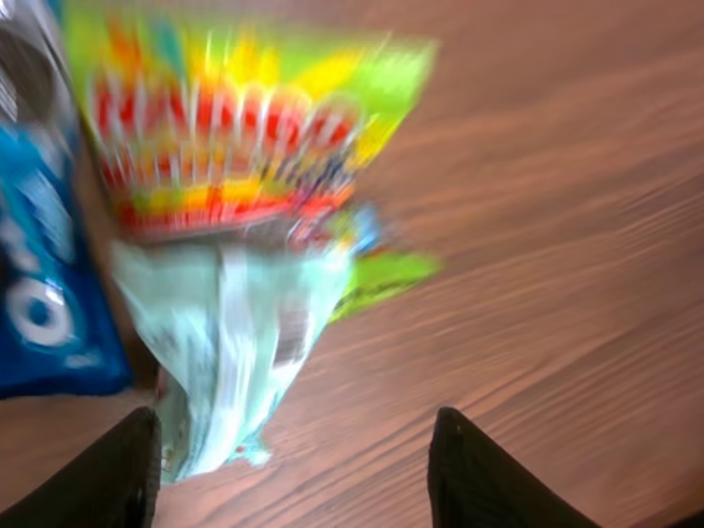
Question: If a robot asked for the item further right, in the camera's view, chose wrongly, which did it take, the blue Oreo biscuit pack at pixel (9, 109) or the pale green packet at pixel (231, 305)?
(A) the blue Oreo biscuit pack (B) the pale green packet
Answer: (A) the blue Oreo biscuit pack

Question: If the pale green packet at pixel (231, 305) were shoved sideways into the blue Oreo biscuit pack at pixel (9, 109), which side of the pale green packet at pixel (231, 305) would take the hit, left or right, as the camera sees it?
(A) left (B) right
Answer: (A) left

